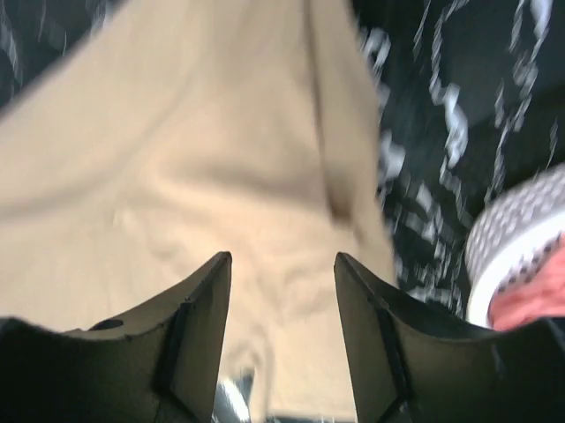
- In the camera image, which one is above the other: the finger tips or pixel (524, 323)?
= the finger tips
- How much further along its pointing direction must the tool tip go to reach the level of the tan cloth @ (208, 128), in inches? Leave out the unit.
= 5.7
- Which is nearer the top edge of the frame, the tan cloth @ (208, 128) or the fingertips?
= the tan cloth @ (208, 128)
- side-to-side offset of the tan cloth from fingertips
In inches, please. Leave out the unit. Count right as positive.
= -2.3
